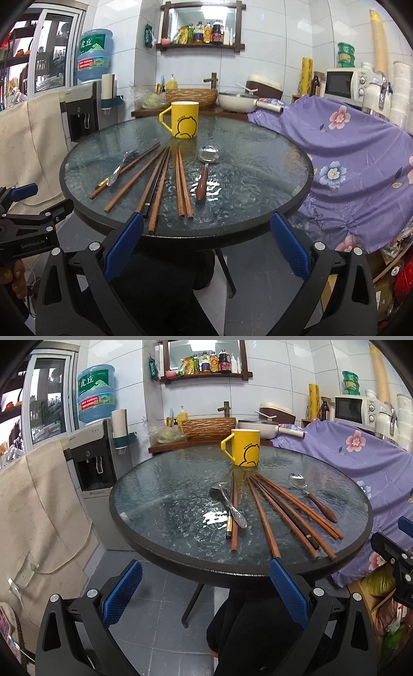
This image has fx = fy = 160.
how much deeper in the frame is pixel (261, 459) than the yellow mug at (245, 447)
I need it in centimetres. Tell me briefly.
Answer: Pixel (261, 459) is farther by 9.8cm.
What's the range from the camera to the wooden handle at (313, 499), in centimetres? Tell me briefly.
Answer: It's 24.9cm away.
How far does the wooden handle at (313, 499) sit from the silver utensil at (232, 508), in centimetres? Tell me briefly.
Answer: 16.4cm or so.
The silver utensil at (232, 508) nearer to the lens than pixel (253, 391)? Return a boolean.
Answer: True
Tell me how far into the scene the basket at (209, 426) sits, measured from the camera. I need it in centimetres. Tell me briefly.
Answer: Roughly 87.0cm.
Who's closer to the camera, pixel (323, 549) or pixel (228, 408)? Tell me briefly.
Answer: Closer: pixel (323, 549)
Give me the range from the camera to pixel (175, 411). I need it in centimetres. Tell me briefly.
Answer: The camera is 115.9cm from pixel (175, 411).
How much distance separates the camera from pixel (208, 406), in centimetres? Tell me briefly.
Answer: About 113.7cm from the camera.
